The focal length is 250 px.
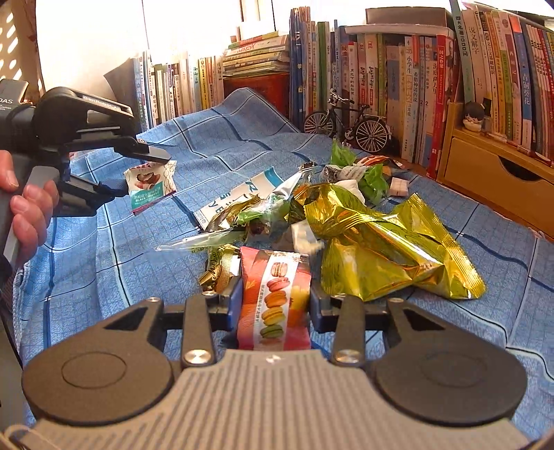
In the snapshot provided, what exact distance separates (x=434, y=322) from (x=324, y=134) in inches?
18.97

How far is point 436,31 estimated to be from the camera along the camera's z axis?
9.86 inches

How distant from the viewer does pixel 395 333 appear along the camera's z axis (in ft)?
0.218

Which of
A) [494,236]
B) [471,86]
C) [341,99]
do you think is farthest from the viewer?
[341,99]

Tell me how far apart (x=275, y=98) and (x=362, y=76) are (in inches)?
8.45

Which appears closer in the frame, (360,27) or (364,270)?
(364,270)

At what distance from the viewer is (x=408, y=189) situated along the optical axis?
333 mm

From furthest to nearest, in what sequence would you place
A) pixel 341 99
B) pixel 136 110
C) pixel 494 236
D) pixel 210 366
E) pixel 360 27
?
pixel 136 110 > pixel 341 99 > pixel 360 27 > pixel 494 236 > pixel 210 366

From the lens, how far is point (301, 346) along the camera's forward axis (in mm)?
111

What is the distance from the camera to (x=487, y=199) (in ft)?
0.938

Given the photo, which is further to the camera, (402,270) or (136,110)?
(136,110)

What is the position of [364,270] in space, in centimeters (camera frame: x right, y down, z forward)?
(7.0, 3.9, 18.9)

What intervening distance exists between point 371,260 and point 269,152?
301mm

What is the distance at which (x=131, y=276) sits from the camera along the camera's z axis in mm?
231

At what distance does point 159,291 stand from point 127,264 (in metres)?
0.062

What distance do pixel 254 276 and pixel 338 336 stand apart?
6.0 cm

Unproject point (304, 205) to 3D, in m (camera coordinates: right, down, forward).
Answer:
(0.027, -0.013, 0.229)

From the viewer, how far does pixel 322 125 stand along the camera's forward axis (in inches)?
19.26

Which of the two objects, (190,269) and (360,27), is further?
(360,27)

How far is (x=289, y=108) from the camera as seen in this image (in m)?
0.557

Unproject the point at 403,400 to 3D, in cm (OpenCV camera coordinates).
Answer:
(2.6, 3.6, 3.8)

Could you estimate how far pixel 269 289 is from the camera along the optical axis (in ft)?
0.378

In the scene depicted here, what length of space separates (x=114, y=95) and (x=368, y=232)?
2.541 ft
